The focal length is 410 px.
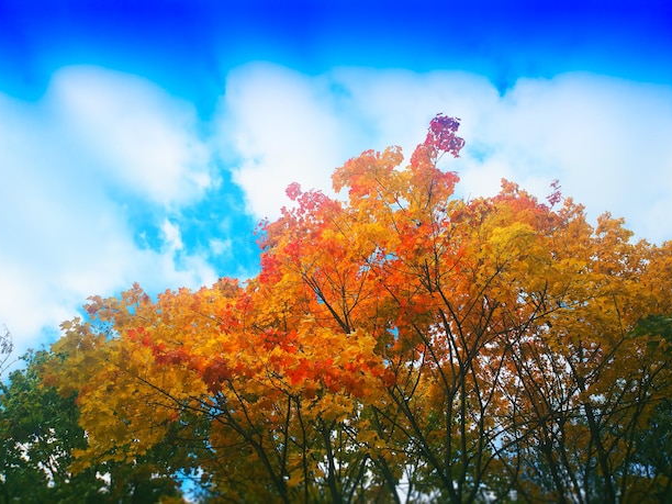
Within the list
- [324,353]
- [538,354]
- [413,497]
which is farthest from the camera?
[538,354]

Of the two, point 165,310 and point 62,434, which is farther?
point 62,434

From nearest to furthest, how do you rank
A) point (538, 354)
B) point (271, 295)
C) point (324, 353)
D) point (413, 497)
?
point (324, 353)
point (413, 497)
point (271, 295)
point (538, 354)

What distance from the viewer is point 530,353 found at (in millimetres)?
11052

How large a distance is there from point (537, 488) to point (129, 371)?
25.2ft

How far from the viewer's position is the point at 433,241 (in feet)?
28.1

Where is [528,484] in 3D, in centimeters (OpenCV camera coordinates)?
(372, 449, 792)

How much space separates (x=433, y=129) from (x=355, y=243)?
2.84 meters

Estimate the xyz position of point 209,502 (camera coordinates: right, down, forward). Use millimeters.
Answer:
(-2092, 4128, 6735)

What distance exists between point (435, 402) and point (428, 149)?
22.3 ft

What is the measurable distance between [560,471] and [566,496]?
6.41 feet

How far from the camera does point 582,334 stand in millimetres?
8520

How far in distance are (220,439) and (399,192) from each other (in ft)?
20.5

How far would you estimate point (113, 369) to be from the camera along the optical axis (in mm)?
6419

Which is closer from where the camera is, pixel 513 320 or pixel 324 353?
pixel 324 353

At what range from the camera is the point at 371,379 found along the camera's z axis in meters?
6.38

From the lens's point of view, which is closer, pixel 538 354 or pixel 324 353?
pixel 324 353

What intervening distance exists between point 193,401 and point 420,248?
5.41m

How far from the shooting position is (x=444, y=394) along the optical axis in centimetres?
1081

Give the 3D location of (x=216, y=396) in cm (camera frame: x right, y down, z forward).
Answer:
(-224, 272, 767)

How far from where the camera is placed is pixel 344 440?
1046cm

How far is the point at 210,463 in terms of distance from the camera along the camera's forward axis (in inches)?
328

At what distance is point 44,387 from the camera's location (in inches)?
510
